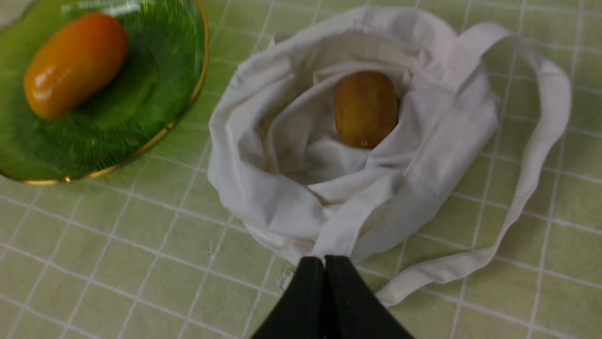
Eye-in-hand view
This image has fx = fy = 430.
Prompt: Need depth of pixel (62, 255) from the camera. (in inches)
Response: 13.9 in

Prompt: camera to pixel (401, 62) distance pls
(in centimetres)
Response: 35.1 cm

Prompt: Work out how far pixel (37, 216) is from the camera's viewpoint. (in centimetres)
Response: 36.8 cm

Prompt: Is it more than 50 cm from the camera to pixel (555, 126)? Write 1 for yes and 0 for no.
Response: 0

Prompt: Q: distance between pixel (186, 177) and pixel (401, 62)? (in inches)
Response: 8.1 in

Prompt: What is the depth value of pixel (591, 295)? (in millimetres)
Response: 294 mm

